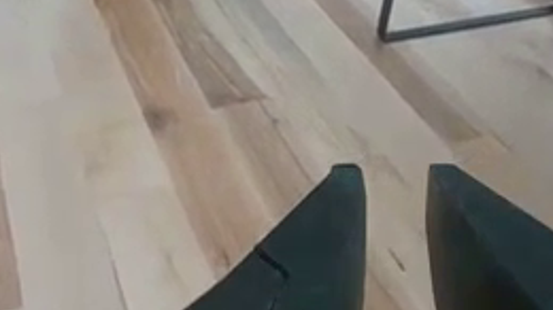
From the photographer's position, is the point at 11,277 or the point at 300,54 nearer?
the point at 11,277

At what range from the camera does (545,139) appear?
0.464 meters

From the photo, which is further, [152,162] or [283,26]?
[283,26]

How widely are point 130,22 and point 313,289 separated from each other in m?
0.497

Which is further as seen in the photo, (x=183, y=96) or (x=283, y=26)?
(x=283, y=26)

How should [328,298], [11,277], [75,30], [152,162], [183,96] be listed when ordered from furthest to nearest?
[75,30] → [183,96] → [152,162] → [11,277] → [328,298]

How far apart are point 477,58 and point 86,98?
0.297 m

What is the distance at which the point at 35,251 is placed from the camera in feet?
1.199

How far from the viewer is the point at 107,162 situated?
41.8 cm

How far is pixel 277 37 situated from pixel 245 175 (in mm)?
159

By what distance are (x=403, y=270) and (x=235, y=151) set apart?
0.127m

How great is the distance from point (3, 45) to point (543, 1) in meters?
0.468

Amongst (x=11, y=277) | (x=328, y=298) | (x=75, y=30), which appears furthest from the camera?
(x=75, y=30)

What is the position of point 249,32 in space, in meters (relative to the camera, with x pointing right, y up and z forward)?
(-0.020, 0.097, 0.539)

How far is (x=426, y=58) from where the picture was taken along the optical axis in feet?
1.738

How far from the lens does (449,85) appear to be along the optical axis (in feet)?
1.654

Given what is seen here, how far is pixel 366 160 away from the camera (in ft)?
1.431

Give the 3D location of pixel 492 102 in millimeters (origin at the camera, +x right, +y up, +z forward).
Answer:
(158, 38, 492)

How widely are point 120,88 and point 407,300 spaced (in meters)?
0.239

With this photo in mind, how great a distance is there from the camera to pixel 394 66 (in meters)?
0.519

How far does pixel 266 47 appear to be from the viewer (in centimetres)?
52.5

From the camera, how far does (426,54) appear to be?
1.757 feet

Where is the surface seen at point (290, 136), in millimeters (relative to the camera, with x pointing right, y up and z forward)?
(10, 12, 447)
